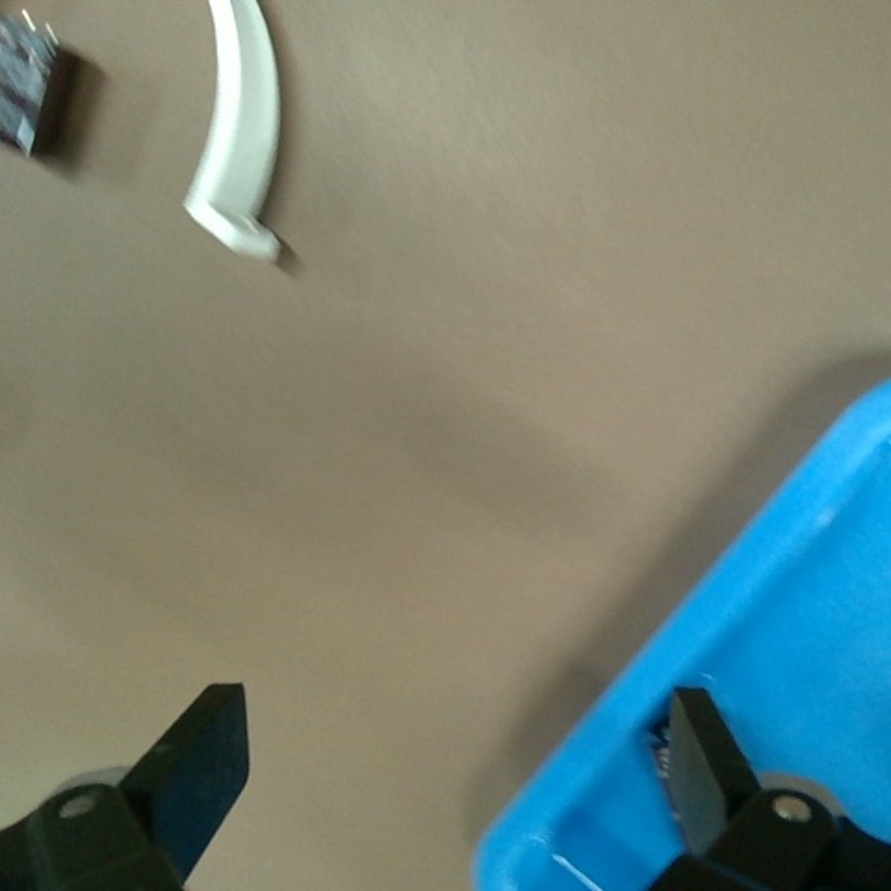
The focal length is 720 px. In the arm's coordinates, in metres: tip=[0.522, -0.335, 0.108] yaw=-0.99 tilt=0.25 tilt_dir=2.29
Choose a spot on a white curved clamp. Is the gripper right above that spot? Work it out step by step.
White curved clamp: pixel (234, 171)
Spot straight below the gripper: (550, 578)
Offset right in the image ~ -0.112 m
Offset up in the image ~ 0.155 m
Image right, in the arm's axes = (cos(yaw), sin(yaw)) = (cos(-0.99), sin(-0.99)) = (0.549, -0.836)
Image up, in the arm's axes = (-sin(yaw), cos(yaw)) = (0.836, 0.549)
Move = offset right * image right + offset up * image up = -0.112 * (0.549, -0.836) + 0.155 * (0.836, 0.549) = (0.068, 0.179) m
Target = tip + move = (0.522, -0.335) + (0.068, 0.179) = (0.590, -0.156) m
Distance to move = sqrt(0.068**2 + 0.179**2) = 0.191 m
Lined up (within 0.02 m)? 0.191 >= 0.02, so no
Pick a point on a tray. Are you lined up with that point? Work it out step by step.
Tray: pixel (888, 639)
Spot straight below the gripper: (550, 578)
Offset right in the image ~ 0.118 m
Offset up in the image ~ -0.014 m
Image right, in the arm's axes = (cos(yaw), sin(yaw)) = (cos(-0.99), sin(-0.99)) = (0.549, -0.836)
Image up, in the arm's axes = (-sin(yaw), cos(yaw)) = (0.836, 0.549)
Move = offset right * image right + offset up * image up = 0.118 * (0.549, -0.836) + (-0.014) * (0.836, 0.549) = (0.053, -0.106) m
Target = tip + move = (0.522, -0.335) + (0.053, -0.106) = (0.575, -0.441) m
Distance to move = sqrt(0.053**2 + (-0.106)**2) = 0.119 m
Lined up (within 0.02 m)? 0.119 >= 0.02, so no
